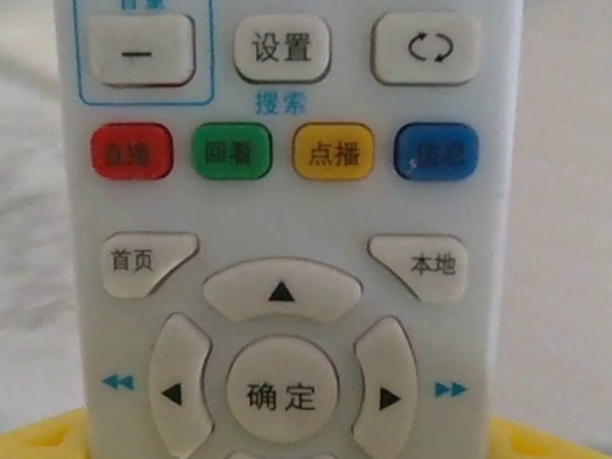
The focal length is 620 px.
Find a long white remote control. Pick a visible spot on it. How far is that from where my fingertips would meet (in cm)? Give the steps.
Where the fingertips would meet: pixel (288, 446), depth: about 9.5 cm
Long white remote control: pixel (290, 49), depth: about 6.8 cm
Ahead = object depth - fingertip depth = 6.8 - 9.5 = -2.7 cm
Right of the fingertips: about 0.0 cm
Down from the fingertips: about -5.2 cm
Total distance = sqrt(ahead^2 + right^2 + down^2) = sqrt((-2.7)^2 + 0.0^2 + (-5.2)^2) = 5.9 cm
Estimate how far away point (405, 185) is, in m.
0.070
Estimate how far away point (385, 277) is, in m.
0.072
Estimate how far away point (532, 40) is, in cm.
76.6
